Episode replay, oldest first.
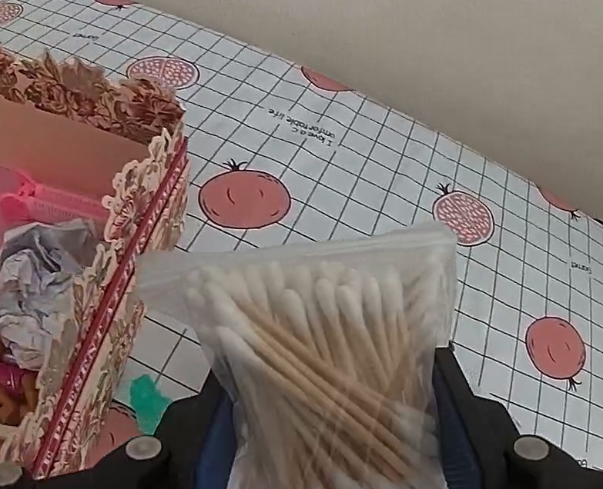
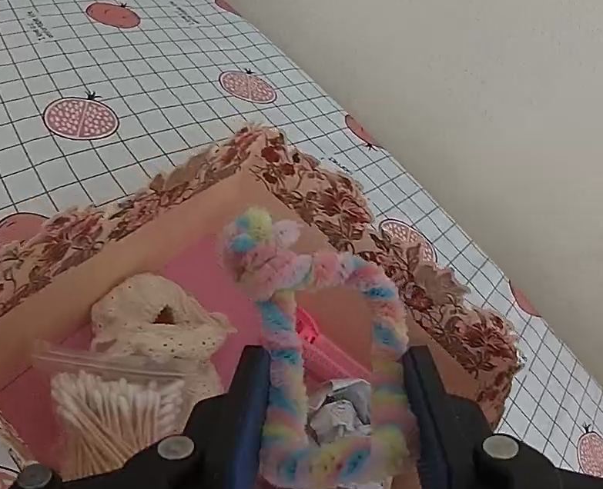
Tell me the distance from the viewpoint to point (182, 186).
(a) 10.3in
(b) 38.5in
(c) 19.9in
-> (a) 10.3in
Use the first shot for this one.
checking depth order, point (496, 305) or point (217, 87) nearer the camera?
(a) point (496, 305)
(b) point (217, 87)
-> (a) point (496, 305)
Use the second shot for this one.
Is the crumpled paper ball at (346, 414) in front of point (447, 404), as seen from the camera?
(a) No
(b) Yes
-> (a) No
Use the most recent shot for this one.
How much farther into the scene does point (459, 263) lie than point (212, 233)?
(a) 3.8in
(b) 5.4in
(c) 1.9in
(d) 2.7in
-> (b) 5.4in
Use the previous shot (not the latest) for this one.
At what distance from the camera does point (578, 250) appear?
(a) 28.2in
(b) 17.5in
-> (b) 17.5in
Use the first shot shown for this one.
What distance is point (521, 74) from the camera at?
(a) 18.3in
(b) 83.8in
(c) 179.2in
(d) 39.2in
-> (a) 18.3in
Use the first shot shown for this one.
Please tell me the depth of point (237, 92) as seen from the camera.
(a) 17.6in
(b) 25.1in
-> (a) 17.6in
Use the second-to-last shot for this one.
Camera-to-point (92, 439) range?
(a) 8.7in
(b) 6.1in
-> (a) 8.7in
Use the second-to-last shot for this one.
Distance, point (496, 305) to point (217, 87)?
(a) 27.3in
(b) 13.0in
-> (b) 13.0in
